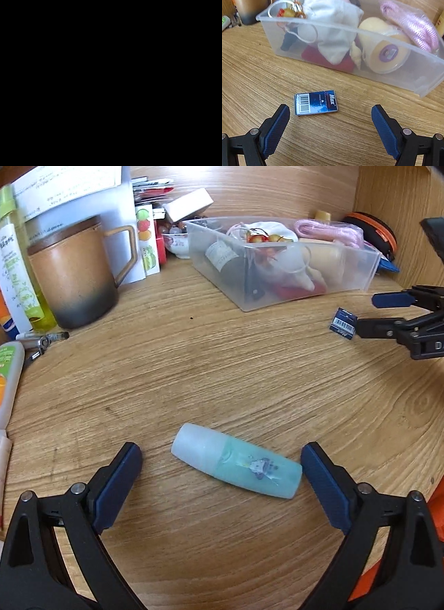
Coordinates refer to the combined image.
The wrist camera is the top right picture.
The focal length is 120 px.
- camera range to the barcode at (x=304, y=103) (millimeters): 136
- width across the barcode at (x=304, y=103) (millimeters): 15
